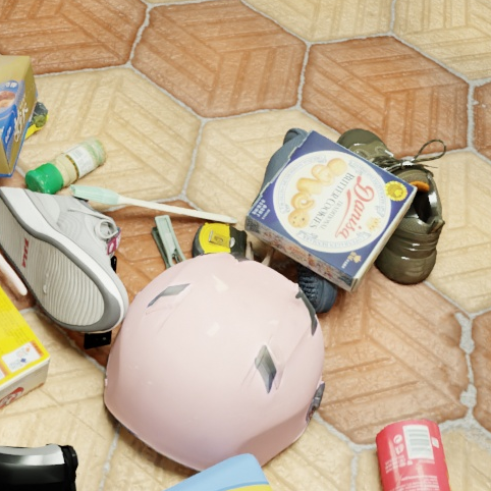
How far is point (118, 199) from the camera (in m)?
1.13
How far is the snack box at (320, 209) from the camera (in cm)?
106.4
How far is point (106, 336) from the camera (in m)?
1.05
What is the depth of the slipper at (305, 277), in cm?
113.4
